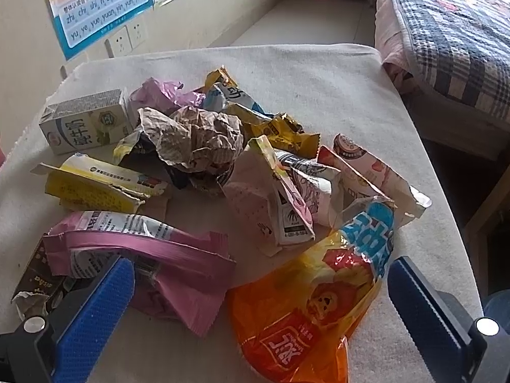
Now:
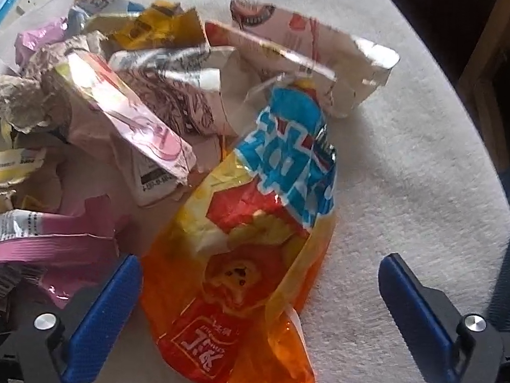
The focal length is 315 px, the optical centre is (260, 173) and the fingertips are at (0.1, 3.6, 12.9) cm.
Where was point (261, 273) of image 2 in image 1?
[338, 304]
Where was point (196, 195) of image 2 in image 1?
[313, 248]
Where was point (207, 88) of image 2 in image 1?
[324, 190]
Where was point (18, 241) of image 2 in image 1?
[145, 239]
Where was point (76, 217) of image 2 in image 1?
[202, 240]
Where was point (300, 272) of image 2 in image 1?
[361, 308]
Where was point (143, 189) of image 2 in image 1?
[285, 235]
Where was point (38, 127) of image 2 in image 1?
[180, 165]
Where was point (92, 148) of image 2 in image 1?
[241, 199]
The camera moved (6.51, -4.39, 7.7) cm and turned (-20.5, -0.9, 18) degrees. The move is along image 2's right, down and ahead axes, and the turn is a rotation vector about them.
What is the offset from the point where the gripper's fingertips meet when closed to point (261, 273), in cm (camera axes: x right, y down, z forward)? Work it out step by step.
Same point in image 1: (338, 304)
Lens distortion: too large to triangulate
Depth by eye ≈ 11.7 cm
Right of the camera ≈ 0.0 cm
Down from the camera ≈ 3.9 cm
From the fingertips = (right, down, depth) - fingertips = (0.0, 3.9, 11.7) - (0.1, 3.6, 12.9) = (-0.1, 0.3, -1.2) cm
Is that point where the fingertips would close? yes
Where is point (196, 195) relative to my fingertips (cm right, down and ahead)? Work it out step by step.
Same point in image 1: (313, 248)
Lens distortion: small
With the camera's turn undone = (313, 248) rotated by (20.5, 0.9, -18) degrees = (320, 115)
Parallax in x = 320 - 196 = 124 px
Pixels from centre = 320 - 260 = 60 px
Depth = (focal length * move right - pixels from centre * move ahead) / parallax = (315 * 6.51 - 60 * 7.7) / 124 = (2050.65 - 462) / 124 = 1588.65 / 124 = 12.8 cm
Right of the camera = (x - centre x) * depth / focal length = (196 - 260) * 12.8 / 315 = -2.6 cm
Down from the camera = (y - centre y) * depth / focal length = (195 - 173) * 12.8 / 315 = 0.9 cm
From the fingertips = (right, down, depth) - fingertips = (-2.6, 0.9, 12.8) - (0.1, 3.6, 12.9) = (-2.7, -2.7, -0.1) cm
Is that point where the fingertips would close? no
